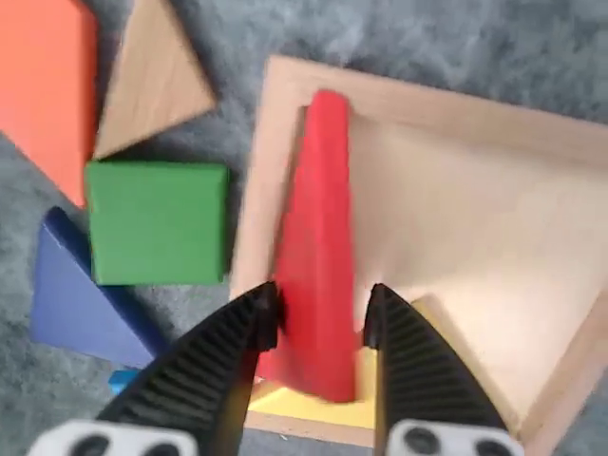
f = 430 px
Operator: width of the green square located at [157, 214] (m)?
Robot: The green square located at [157, 214]: about 0.036 m.
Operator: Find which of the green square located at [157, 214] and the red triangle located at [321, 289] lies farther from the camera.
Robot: I'd go with the green square.
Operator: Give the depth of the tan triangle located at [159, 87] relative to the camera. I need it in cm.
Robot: Close to 10.7 cm.
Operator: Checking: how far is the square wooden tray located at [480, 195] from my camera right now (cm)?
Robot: The depth is 12.4 cm.
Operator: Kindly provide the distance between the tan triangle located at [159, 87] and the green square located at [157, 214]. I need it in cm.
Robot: roughly 3.4 cm
